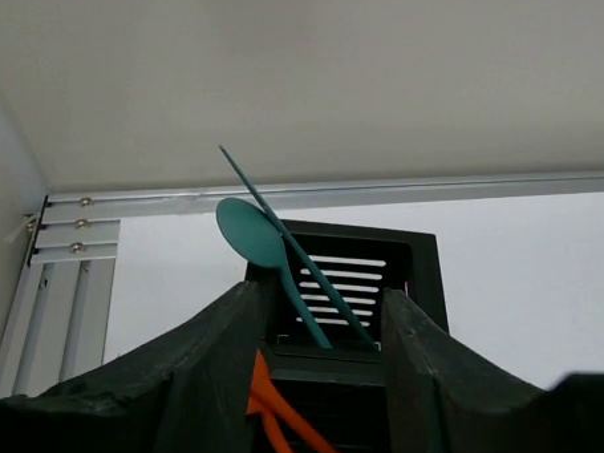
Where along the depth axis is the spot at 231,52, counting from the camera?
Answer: approx. 0.447 m
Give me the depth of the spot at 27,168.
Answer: approx. 0.504 m
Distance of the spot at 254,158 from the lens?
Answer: approx. 0.534 m
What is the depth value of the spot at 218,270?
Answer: approx. 0.444 m
